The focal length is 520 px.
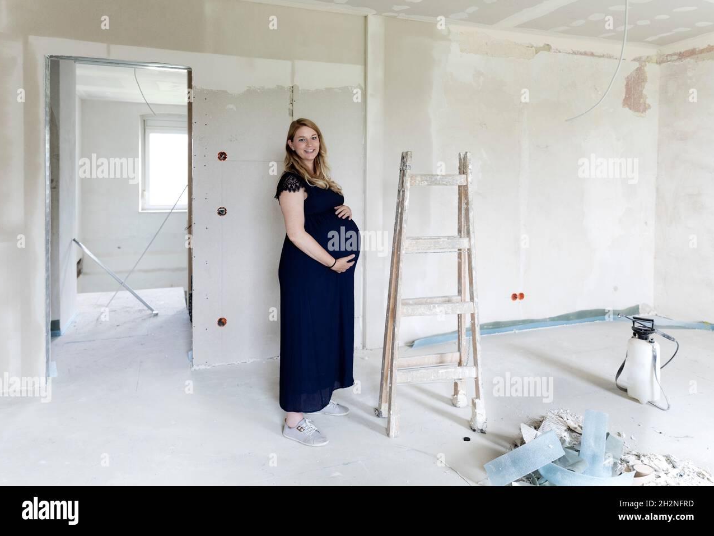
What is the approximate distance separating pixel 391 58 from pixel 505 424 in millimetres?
2557

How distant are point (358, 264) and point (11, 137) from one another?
2.22 m

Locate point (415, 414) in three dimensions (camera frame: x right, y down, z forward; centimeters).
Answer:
(30, 76, 269)

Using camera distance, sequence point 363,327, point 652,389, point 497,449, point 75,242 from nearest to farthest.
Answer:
point 497,449 < point 652,389 < point 363,327 < point 75,242

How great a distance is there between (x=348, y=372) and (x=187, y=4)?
238cm

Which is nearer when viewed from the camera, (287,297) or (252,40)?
(287,297)

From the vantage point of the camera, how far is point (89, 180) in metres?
7.35

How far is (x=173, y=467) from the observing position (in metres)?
2.14

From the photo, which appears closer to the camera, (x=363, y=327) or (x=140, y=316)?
(x=363, y=327)

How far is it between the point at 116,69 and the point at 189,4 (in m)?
2.75

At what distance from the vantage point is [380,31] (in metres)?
3.60

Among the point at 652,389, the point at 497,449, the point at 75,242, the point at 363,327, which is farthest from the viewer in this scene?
the point at 75,242

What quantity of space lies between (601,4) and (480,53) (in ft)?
2.83

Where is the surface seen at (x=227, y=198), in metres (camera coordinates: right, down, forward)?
(-0.84, -0.45, 3.35)

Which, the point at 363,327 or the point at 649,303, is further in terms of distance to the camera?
the point at 649,303

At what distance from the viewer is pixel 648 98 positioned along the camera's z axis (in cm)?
457

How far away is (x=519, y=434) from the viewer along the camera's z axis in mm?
2464

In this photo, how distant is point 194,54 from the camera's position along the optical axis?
317 centimetres

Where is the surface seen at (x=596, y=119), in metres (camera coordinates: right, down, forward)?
(2.03, -1.26, 4.40)

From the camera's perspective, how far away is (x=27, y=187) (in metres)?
2.92

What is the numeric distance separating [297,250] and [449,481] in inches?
45.8

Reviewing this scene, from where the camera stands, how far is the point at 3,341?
9.67 ft

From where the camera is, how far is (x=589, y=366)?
3.44 metres
